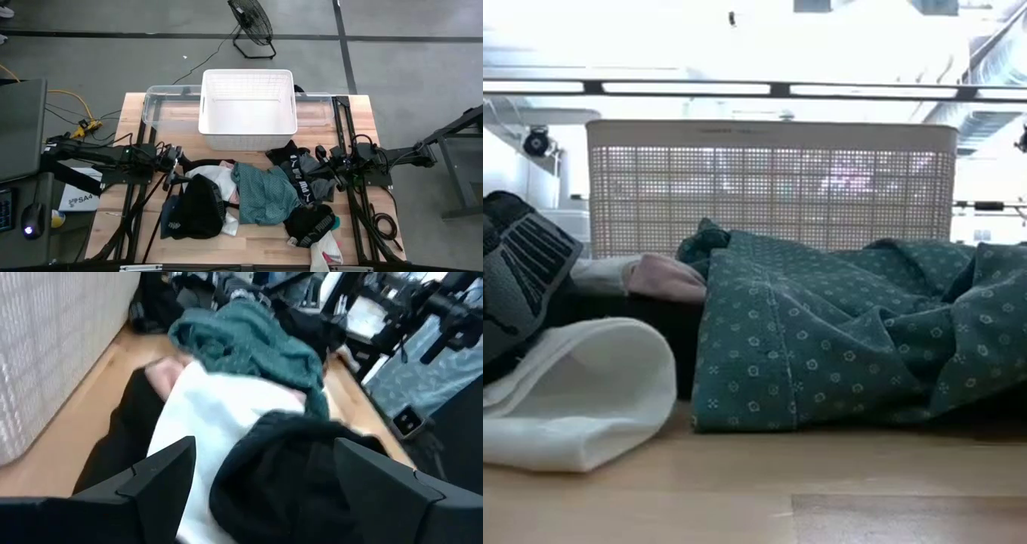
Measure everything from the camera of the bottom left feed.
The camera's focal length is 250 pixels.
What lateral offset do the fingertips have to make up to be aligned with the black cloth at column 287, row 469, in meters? It's 0.022 m right.
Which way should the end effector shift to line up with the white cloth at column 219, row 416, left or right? That's left.
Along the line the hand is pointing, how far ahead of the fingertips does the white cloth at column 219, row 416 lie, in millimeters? Still 87 mm.
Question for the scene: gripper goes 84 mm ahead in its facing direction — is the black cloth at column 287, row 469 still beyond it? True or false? false
